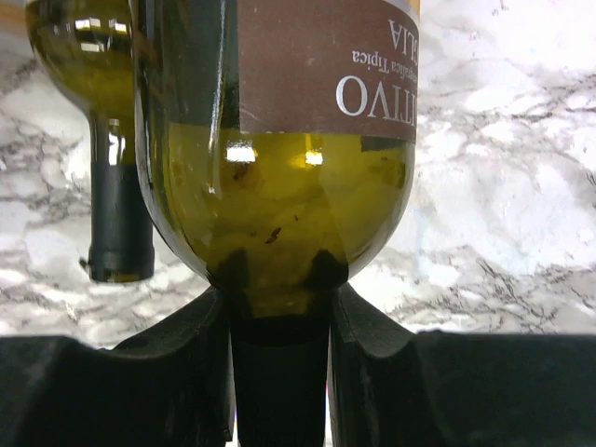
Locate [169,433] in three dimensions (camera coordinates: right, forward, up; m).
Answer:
(-0.024, 0.067, -0.039)

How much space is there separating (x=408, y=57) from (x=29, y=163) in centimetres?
27.1

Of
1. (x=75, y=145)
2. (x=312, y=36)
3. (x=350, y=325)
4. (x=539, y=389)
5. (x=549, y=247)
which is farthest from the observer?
(x=549, y=247)

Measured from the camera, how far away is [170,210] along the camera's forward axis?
81 mm

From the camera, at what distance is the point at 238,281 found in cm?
8.7

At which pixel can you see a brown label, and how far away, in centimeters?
(327, 66), 6.6 centimeters

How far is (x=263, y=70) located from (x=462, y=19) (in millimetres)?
252

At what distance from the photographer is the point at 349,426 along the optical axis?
0.072 metres

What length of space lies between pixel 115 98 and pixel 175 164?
103mm

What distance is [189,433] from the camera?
0.073 m

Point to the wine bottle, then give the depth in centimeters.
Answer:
[279, 186], 7.2 centimeters

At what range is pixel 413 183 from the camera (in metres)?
0.264

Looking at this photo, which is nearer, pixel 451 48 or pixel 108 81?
pixel 108 81

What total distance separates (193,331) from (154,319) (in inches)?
8.10

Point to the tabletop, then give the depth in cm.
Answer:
(503, 186), 26.8 cm

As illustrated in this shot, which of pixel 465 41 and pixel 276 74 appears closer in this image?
pixel 276 74

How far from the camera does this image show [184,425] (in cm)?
7.0

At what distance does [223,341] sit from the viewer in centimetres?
10.2

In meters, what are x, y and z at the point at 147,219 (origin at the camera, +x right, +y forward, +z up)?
(-0.074, 0.176, 0.003)

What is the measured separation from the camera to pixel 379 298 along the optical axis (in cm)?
27.3
